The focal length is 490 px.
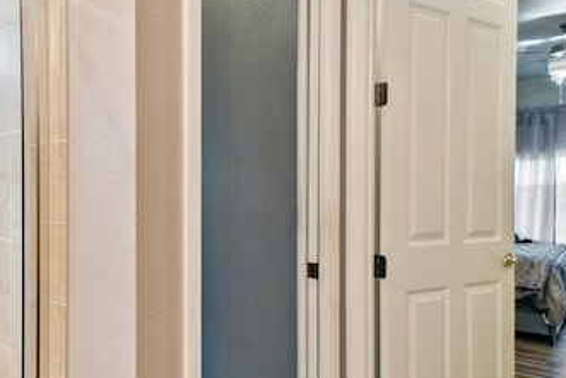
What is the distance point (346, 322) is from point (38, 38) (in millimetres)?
1355

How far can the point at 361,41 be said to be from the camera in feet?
5.97

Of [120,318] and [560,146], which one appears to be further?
[560,146]

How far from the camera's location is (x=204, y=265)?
224 centimetres

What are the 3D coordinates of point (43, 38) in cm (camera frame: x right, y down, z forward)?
(-59, -37, 115)

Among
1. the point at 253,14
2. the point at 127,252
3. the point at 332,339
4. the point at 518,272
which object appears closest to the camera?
the point at 127,252

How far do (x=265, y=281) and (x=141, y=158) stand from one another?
3.56 ft

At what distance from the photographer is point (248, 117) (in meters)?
2.10

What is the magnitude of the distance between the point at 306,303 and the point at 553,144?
6.80m

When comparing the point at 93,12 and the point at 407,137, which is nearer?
the point at 93,12

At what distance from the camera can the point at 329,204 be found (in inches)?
70.1

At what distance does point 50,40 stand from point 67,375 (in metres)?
0.82

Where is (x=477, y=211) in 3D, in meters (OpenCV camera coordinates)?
(0.78, 0.10, 2.16)

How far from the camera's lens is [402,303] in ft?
6.18

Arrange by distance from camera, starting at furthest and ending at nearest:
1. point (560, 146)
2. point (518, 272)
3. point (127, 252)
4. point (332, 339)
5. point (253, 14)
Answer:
point (560, 146)
point (518, 272)
point (253, 14)
point (332, 339)
point (127, 252)

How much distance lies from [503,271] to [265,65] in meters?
1.35

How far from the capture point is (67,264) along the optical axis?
1.09 m

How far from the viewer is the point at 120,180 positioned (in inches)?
41.3

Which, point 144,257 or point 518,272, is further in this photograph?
point 518,272

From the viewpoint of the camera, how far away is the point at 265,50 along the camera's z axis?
2039mm

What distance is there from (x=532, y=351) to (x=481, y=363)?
2.47m

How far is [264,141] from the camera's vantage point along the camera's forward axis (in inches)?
80.6

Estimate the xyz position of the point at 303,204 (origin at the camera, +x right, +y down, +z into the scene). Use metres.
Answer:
(0.06, 0.06, 1.82)
